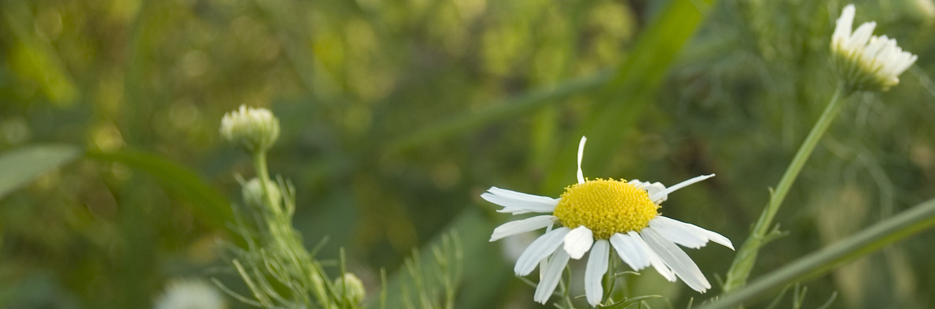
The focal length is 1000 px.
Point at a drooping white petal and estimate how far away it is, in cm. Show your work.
Position in the image: (688, 230)
Edge pixels: (649, 222), (733, 244)
Apparent size = sqrt((733 - 649)**2 + (244 - 222)**2) = 87 px
Actual size ~ 1.1 cm
Depth = focal length * actual size / apparent size = 1000 * 1.1 / 87 = 12.6 cm
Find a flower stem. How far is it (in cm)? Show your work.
Position in the image: (780, 195)
Edge pixels: (725, 290), (841, 86)
Apparent size = sqrt((841 - 725)**2 + (290 - 86)**2) = 235 px
Actual size ~ 3.3 cm
Depth = focal length * actual size / apparent size = 1000 * 3.3 / 235 = 14.0 cm
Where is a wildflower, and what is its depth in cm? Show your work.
Position in the image: (602, 230)
Edge pixels: (497, 226), (729, 241)
Apparent size = sqrt((729 - 497)**2 + (241 - 226)**2) = 232 px
Actual size ~ 2.9 cm
Depth = focal length * actual size / apparent size = 1000 * 2.9 / 232 = 12.5 cm
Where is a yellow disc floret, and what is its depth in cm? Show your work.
Position in the image: (606, 207)
Edge pixels: (555, 206), (658, 208)
Apparent size = sqrt((658 - 555)**2 + (208 - 206)**2) = 103 px
Actual size ~ 1.3 cm
Depth = focal length * actual size / apparent size = 1000 * 1.3 / 103 = 12.6 cm
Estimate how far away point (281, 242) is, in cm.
16.2
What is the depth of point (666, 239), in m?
0.126
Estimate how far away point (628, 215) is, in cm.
12.8
